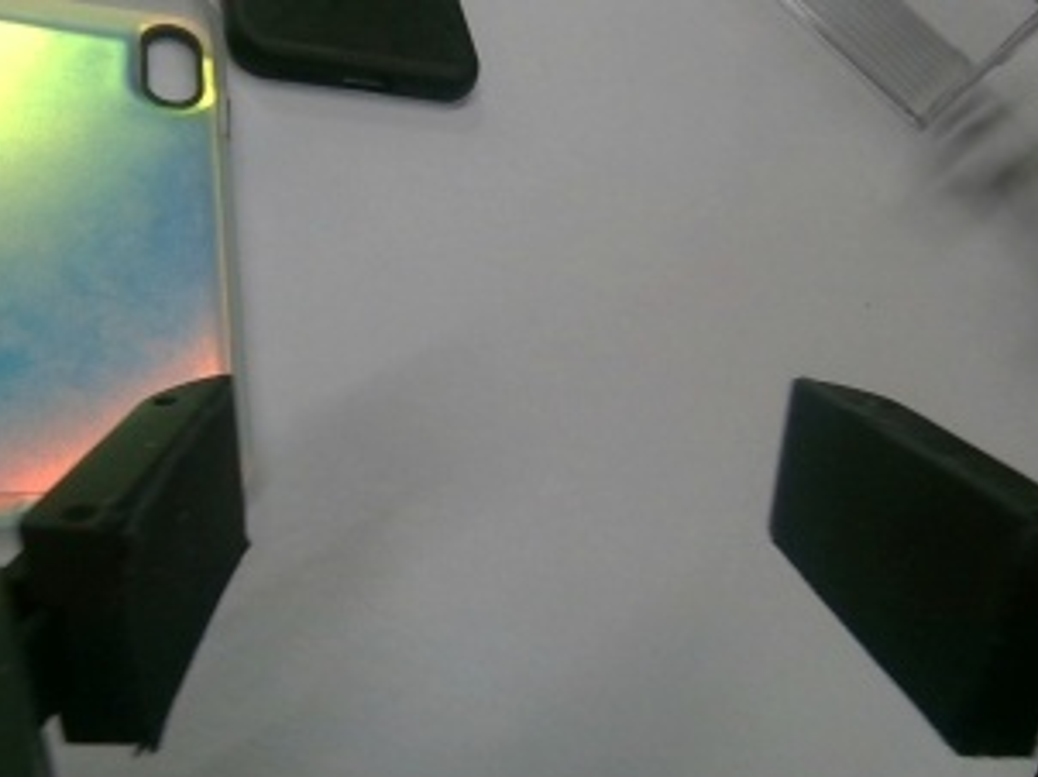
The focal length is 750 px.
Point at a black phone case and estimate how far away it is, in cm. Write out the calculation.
Location: (352, 42)
Endpoints: (232, 51), (472, 51)
Apparent size = 472 − 232 = 240 px
Actual size ≈ 7.4 cm
Depth = focal length × actual size ÷ apparent size = 750 × 7.4 ÷ 240 = 23.1 cm
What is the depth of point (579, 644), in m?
0.167
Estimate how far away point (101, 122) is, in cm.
18.6
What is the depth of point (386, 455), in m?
0.172
